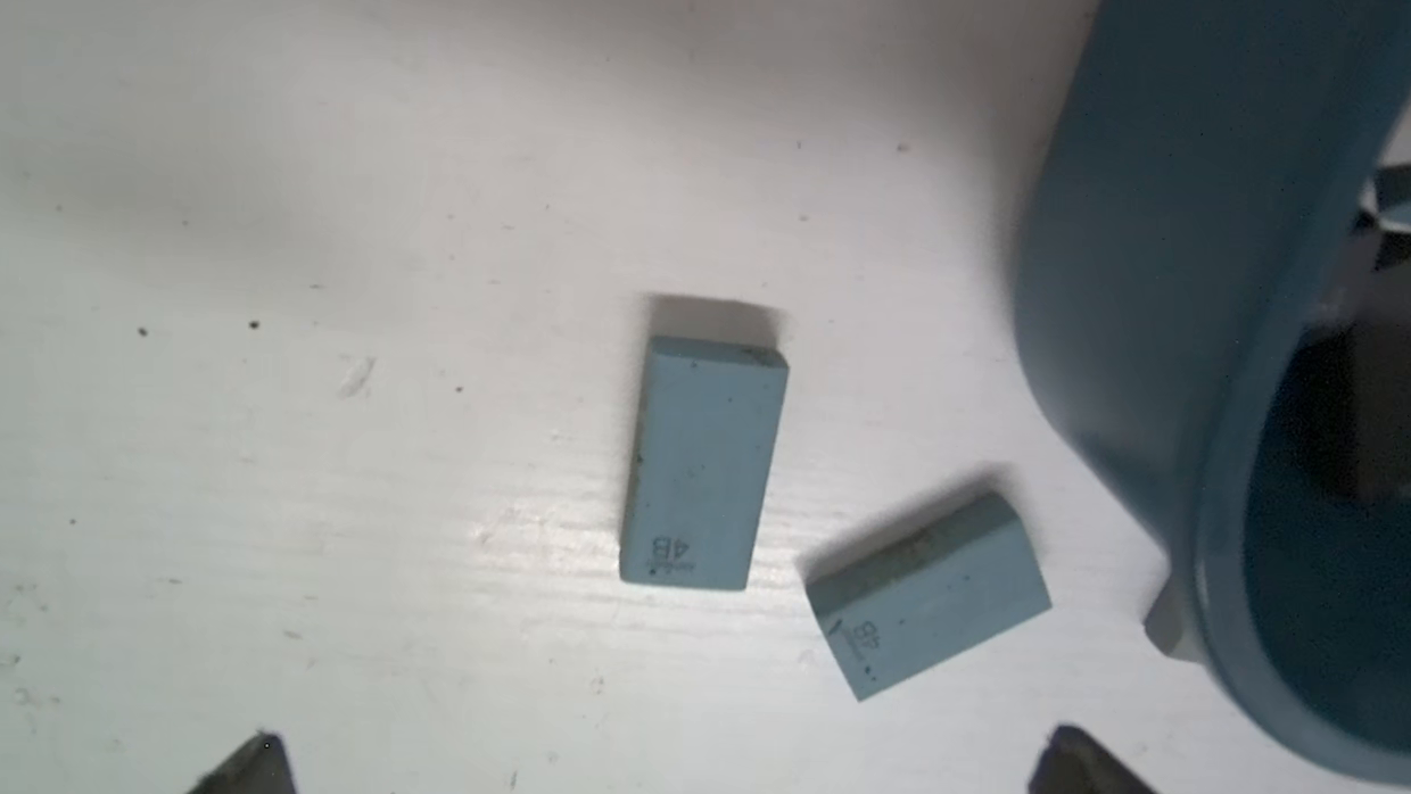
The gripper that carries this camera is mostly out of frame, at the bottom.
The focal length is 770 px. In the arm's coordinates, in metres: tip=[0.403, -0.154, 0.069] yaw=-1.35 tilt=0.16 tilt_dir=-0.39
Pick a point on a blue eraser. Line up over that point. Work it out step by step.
Blue eraser: pixel (702, 473)
Spot straight below the gripper: (647, 537)
Error right in the image ≈ 0.010 m
Error up in the image ≈ 0.012 m
Image right, in the arm's axes = (cos(yaw), sin(yaw)) = (cos(-1.35), sin(-1.35)) = (0.219, -0.976)
Image up, in the arm's axes = (-sin(yaw), cos(yaw)) = (0.976, 0.219)
Move = error right × image right + error up × image up = 0.010 × (0.219, -0.976) + 0.012 × (0.976, 0.219) = (0.014, -0.007) m
Goal = tip + move = (0.403, -0.154) + (0.014, -0.007) = (0.417, -0.161) m
Distance to move = √(0.014² + (-0.007)²) = 0.016 m
Lined up to begin with (within 0.02 m)? 0.016 < 0.02, so yes
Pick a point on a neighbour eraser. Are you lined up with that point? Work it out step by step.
Neighbour eraser: pixel (926, 592)
Spot straight below the gripper: (647, 537)
Error right in the image ≈ 0.055 m
Error up in the image ≈ -0.015 m
Image right, in the arm's axes = (cos(yaw), sin(yaw)) = (cos(-1.35), sin(-1.35)) = (0.219, -0.976)
Image up, in the arm's axes = (-sin(yaw), cos(yaw)) = (0.976, 0.219)
Move = error right × image right + error up × image up = 0.055 × (0.219, -0.976) + (-0.015) × (0.976, 0.219) = (-0.003, -0.057) m
Goal = tip + move = (0.403, -0.154) + (-0.003, -0.057) = (0.400, -0.211) m
Distance to move = √((-0.003)² + (-0.057)²) = 0.057 m
Lined up (within 0.02 m)? 0.057 ≥ 0.02, so no
